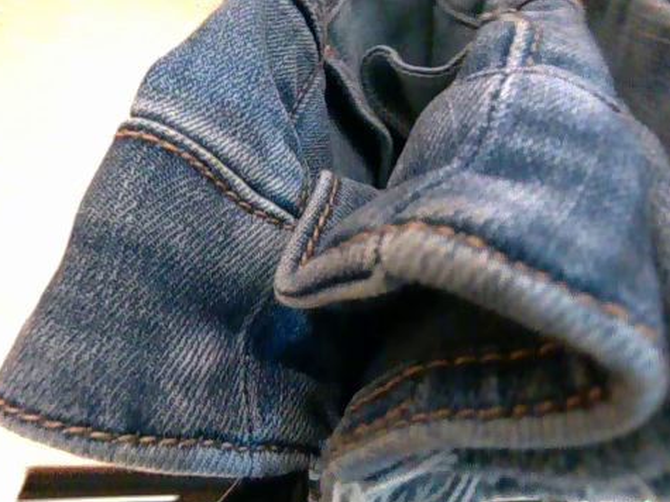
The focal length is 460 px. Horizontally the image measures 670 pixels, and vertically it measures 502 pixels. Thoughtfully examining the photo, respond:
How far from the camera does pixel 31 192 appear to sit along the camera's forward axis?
0.219 m

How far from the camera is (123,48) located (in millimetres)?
192

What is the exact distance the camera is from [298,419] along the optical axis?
8.4 centimetres

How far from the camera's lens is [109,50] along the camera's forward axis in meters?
0.192

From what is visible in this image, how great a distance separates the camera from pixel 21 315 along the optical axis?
0.255 m

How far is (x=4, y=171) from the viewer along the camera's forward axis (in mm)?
212

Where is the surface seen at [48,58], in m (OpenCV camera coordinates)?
(-0.118, -0.080, 0.190)

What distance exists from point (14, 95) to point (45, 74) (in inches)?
0.67

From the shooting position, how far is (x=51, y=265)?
0.793 ft

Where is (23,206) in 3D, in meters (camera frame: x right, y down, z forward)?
(-0.150, -0.021, 0.222)

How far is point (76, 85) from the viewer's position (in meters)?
0.197

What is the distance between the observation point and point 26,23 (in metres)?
0.183

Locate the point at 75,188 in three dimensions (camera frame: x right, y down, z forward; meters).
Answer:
(-0.125, -0.030, 0.221)
